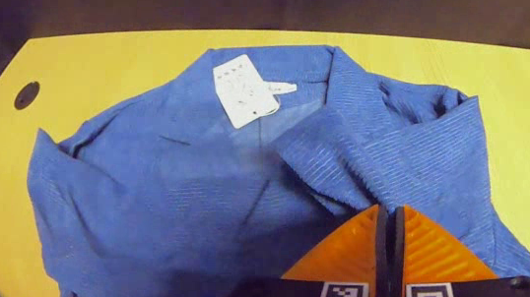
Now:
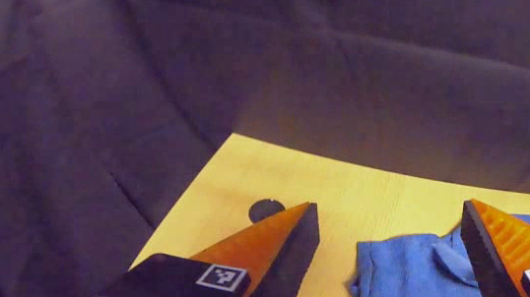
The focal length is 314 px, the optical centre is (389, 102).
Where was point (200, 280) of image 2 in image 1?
on the gripper
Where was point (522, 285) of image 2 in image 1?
on the gripper
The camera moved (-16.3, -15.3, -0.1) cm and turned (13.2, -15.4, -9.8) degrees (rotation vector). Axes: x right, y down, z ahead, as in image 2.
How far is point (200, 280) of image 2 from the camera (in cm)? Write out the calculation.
Same point in image 1: it moves with the camera, so can't triangulate
Estimated depth ≈ 6.7 cm
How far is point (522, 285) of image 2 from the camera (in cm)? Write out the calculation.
Same point in image 1: it moves with the camera, so can't triangulate
Estimated depth ≈ 7.4 cm
